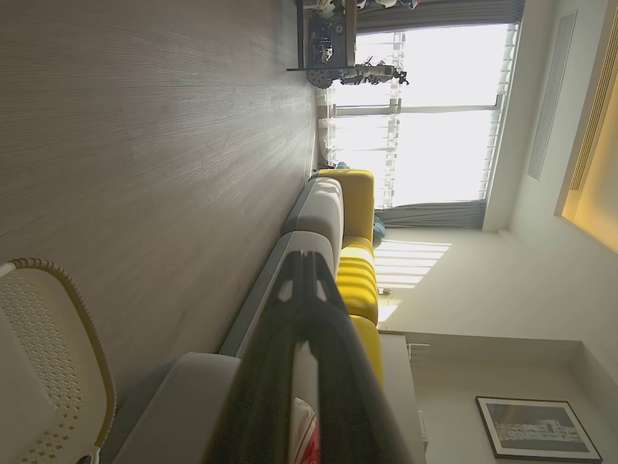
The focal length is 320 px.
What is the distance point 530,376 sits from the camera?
8.344 ft

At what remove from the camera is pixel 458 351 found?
256.5 centimetres

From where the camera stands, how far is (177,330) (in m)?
0.899

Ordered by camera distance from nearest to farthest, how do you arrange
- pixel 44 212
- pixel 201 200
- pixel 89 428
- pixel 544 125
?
pixel 89 428 → pixel 44 212 → pixel 201 200 → pixel 544 125

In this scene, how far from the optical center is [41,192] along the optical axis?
1.611 feet

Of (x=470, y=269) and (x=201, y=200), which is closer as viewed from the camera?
(x=201, y=200)

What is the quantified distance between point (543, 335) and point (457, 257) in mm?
1275

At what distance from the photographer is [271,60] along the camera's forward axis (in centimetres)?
179.8

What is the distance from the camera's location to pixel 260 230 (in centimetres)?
166.9

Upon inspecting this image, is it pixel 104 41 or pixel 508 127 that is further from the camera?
pixel 508 127

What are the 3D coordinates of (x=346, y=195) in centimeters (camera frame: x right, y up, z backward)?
(38.1, 37.3, -320.4)

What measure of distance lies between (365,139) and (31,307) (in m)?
4.057

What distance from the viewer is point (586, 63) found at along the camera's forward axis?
2847 mm

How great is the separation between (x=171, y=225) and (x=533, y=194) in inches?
168.97

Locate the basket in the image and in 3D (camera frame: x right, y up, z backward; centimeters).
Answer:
[56,361], at (-34.4, -17.6, -42.3)

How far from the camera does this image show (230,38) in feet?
3.972

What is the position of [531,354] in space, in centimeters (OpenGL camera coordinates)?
(184.9, -102.4, -256.2)

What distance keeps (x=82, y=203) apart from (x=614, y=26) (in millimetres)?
4065
